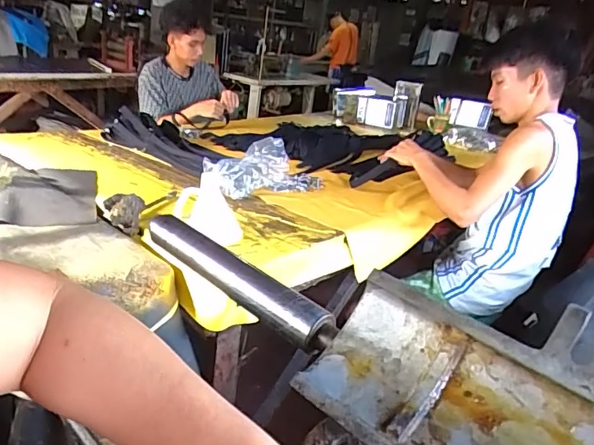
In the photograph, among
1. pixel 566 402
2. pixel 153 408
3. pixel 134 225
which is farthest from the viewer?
pixel 134 225

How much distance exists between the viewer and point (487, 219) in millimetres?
1527

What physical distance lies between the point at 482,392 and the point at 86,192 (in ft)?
3.82

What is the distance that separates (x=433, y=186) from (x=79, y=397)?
125.1 cm

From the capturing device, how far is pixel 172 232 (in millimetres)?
533

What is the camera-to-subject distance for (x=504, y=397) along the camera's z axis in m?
0.33

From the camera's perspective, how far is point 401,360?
1.183 feet

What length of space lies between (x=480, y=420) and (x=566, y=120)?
1413 mm

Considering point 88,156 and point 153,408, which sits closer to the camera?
point 153,408

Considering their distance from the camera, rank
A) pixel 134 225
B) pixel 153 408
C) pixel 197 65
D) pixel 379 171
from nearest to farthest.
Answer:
pixel 153 408 → pixel 134 225 → pixel 379 171 → pixel 197 65

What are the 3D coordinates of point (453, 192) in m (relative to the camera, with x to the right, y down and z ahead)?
(0.434, -0.084, 1.402)

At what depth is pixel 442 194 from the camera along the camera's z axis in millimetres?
1387

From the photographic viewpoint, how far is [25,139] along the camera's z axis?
1.75 meters

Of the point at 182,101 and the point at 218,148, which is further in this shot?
the point at 182,101

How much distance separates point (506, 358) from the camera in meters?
0.33

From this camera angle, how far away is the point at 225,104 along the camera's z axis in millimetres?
2460

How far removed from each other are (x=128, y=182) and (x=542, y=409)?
1317 mm

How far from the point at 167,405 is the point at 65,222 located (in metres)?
0.89

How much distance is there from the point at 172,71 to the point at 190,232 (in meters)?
2.31

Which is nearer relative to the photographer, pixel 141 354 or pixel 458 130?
pixel 141 354

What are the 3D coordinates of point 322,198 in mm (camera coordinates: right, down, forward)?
(76, -74, 1519)

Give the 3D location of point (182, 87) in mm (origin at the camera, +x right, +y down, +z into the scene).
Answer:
(-626, -737, 2641)

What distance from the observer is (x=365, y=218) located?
137.1 centimetres
